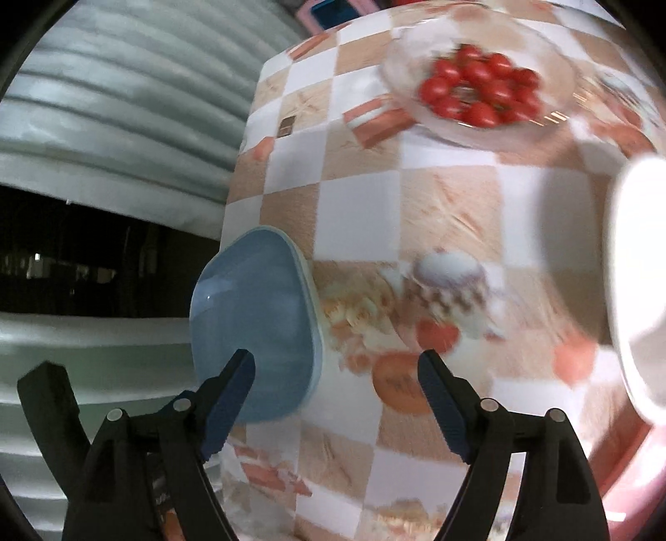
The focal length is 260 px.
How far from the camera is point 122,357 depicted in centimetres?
36.4

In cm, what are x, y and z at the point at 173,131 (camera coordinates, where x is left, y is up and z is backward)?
(36.3, 34.1, -41.2)

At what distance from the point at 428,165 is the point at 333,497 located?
29.6 centimetres

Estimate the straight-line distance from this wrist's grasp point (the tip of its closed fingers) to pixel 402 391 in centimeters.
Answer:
6.9

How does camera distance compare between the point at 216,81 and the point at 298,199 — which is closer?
the point at 298,199

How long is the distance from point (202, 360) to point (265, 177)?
0.20 metres

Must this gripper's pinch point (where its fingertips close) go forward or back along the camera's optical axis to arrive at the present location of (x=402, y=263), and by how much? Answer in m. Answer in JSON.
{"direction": "forward", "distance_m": 0.044}

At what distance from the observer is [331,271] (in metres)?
0.20

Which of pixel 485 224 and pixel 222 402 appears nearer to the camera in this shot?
pixel 222 402

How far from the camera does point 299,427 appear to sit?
8.02 inches

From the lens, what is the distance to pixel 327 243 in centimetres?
20.7

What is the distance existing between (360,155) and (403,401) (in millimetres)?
197

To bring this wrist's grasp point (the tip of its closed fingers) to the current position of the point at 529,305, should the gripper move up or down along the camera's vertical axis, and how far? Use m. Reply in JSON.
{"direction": "up", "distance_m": 0.023}

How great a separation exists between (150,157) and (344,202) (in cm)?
50.7

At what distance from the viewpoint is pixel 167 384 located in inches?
17.78

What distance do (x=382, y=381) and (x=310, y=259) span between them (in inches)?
4.43

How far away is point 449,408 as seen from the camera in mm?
72

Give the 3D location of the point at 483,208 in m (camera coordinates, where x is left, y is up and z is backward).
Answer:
(-0.099, 0.050, -0.146)

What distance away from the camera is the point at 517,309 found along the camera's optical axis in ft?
0.43

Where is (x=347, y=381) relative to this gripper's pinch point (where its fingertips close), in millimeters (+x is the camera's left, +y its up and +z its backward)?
(-8, -38, -56)

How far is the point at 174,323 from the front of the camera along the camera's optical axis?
0.48m

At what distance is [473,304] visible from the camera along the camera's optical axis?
146 millimetres

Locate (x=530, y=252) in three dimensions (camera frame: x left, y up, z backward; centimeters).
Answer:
(-12.4, 2.0, -12.8)

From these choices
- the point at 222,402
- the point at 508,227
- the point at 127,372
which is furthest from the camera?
the point at 127,372

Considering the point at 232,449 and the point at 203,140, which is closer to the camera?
the point at 232,449

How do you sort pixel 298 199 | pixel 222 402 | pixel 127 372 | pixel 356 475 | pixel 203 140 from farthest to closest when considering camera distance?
pixel 203 140
pixel 127 372
pixel 298 199
pixel 356 475
pixel 222 402

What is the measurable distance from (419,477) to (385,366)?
0.10 metres
